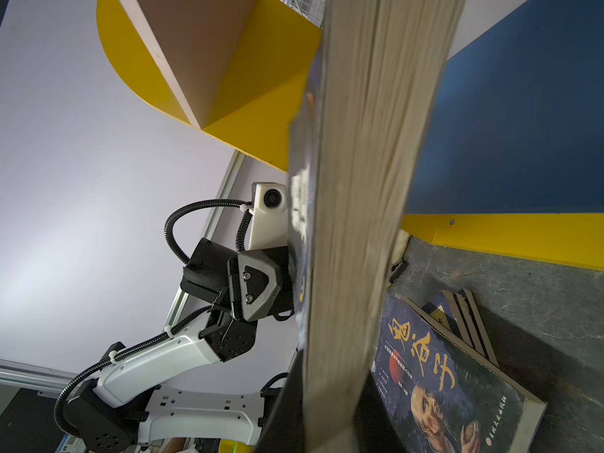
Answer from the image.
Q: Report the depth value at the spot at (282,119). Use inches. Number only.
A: 13.8
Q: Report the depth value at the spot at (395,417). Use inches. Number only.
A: 13.0
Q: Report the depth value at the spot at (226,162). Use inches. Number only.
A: 28.4
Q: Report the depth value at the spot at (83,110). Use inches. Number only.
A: 25.9
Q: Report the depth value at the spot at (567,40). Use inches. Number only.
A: 6.4
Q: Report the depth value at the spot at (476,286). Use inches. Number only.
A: 12.6
